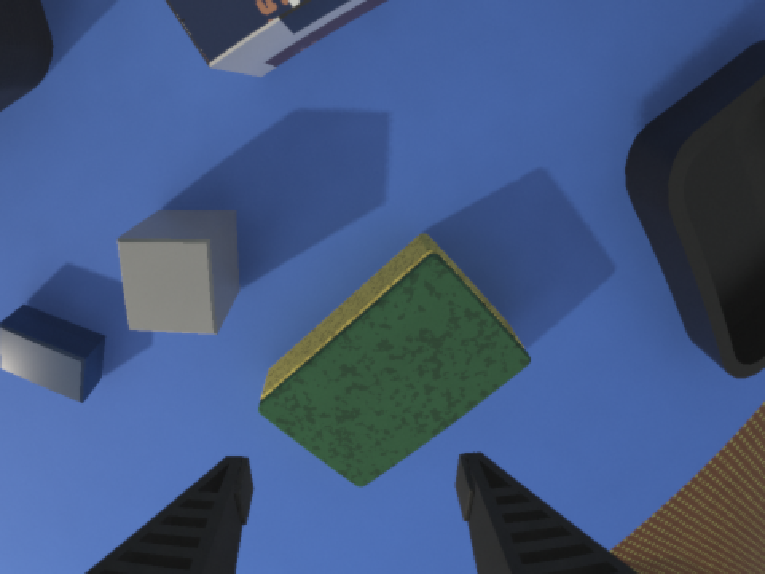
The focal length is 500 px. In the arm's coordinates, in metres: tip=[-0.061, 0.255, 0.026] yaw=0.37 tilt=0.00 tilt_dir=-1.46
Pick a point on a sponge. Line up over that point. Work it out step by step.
Sponge: at (392, 365)
Where the gripper would land: (352, 351)
Offset right in the picture ≈ 0.015 m
Offset up in the picture ≈ -0.007 m
Picture right, in the arm's axes = (cos(yaw), sin(yaw)) = (cos(0.37), sin(0.37)) = (0.932, 0.362)
Picture up, in the arm's axes = (-sin(yaw), cos(yaw)) = (-0.362, 0.932)
Move = offset right · picture right + offset up · picture up = 0.015 · (0.932, 0.362) + (-0.007) · (-0.362, 0.932) = (0.017, -0.001) m
Target = tip + move = (-0.061, 0.255) + (0.017, -0.001) = (-0.044, 0.254) m
Length of the move = √(0.017² + (-0.001)²) = 0.017 m
Lined up to begin with (within 0.02 m)? 0.017 < 0.02, so yes
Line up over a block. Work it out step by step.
Block: at (180, 271)
Where the gripper would land: (352, 351)
Offset right in the picture ≈ -0.058 m
Offset up in the picture ≈ 0.036 m
Picture right, in the arm's axes = (cos(yaw), sin(yaw)) = (cos(0.37), sin(0.37)) = (0.932, 0.362)
Picture up, in the arm's axes = (-sin(yaw), cos(yaw)) = (-0.362, 0.932)
Move = offset right · picture right + offset up · picture up = -0.058 · (0.932, 0.362) + 0.036 · (-0.362, 0.932) = (-0.067, 0.013) m
Target = tip + move = (-0.061, 0.255) + (-0.067, 0.013) = (-0.128, 0.268) m
Length of the move = √((-0.067)² + 0.013²) = 0.068 m
Lined up to begin with (within 0.02 m)? 0.068 ≥ 0.02, so no
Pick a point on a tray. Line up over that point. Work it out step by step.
Tray: at (756, 200)
Where the gripper would land: (352, 351)
Offset right in the picture ≈ 0.205 m
Offset up in the picture ≈ 0.059 m
Picture right, in the arm's axes = (cos(yaw), sin(yaw)) = (cos(0.37), sin(0.37)) = (0.932, 0.362)
Picture up, in the arm's axes = (-sin(yaw), cos(yaw)) = (-0.362, 0.932)
Move = offset right · picture right + offset up · picture up = 0.205 · (0.932, 0.362) + 0.059 · (-0.362, 0.932) = (0.170, 0.129) m
Target = tip + move = (-0.061, 0.255) + (0.170, 0.129) = (0.109, 0.384) m
Length of the move = √(0.170² + 0.129²) = 0.213 m
Lined up to begin with (within 0.02 m)? 0.213 ≥ 0.02, so no
